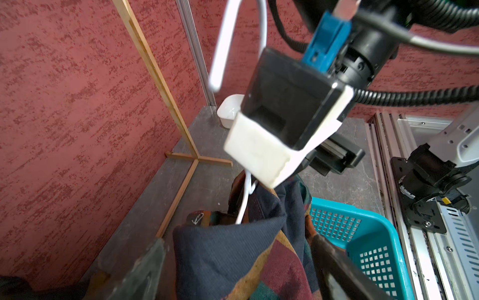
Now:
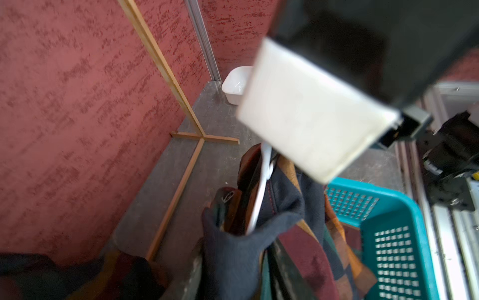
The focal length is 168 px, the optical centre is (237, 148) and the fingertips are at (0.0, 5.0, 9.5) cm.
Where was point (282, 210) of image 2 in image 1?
[266, 218]
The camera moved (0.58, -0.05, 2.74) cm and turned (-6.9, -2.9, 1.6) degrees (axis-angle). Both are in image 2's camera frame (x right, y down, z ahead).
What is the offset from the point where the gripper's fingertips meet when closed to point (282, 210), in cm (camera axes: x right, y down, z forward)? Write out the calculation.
Same point in image 1: (266, 218)
Lens distortion: small, but non-square pixels can throw off triangulation
Depth ≈ 9.8 cm
Right of the camera ≈ 2.6 cm
Down from the camera ≈ 3.4 cm
From the fingertips = (right, down, depth) - fingertips = (2.6, 3.4, 9.8) - (0.0, 5.0, 9.5) = (2.6, -1.6, 0.3) cm
Between the fingers? maybe
